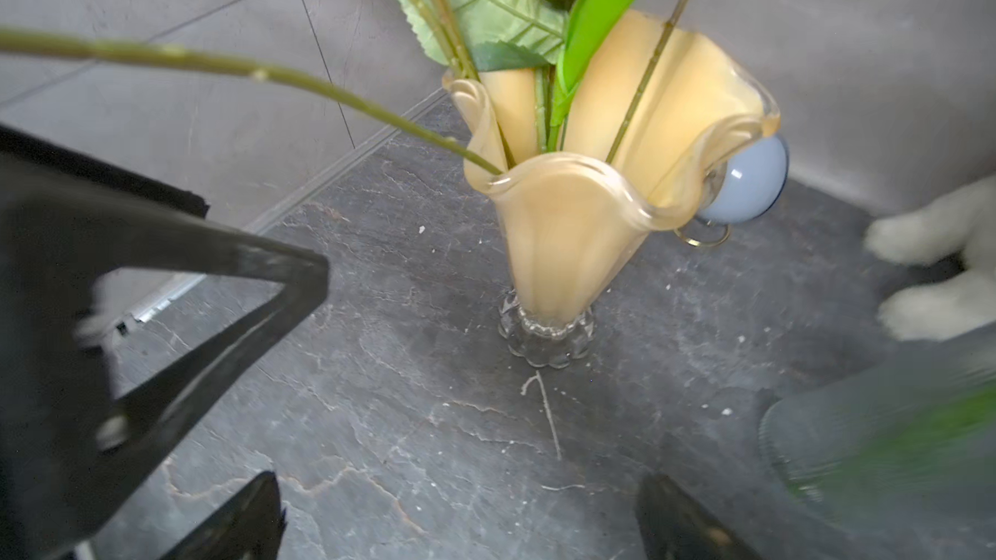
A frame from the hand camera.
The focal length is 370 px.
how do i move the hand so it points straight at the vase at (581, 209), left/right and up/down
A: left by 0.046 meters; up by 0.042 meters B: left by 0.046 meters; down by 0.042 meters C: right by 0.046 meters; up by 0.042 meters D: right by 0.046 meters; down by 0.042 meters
C
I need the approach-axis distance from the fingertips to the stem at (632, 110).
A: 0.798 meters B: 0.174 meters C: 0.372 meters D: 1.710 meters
B
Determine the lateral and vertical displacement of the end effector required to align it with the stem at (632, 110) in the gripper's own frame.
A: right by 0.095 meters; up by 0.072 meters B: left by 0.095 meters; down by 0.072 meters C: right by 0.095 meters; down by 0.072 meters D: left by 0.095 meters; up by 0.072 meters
A
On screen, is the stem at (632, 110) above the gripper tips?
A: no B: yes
B
